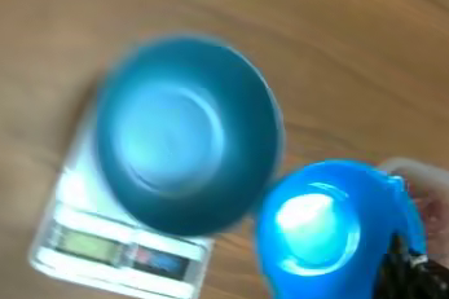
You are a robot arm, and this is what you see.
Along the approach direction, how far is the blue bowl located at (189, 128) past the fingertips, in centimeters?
29.3 cm more.
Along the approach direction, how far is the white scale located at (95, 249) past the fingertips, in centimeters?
21.9 cm more.
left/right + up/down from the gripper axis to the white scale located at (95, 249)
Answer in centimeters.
You'd move 7.9 cm to the left and 20.7 cm down.
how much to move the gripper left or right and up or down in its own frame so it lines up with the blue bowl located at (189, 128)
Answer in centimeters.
To line the gripper up with the blue bowl located at (189, 128) in its own frame, it should move 0.8 cm to the right and 12.1 cm down.
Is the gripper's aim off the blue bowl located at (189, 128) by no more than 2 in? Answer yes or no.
no
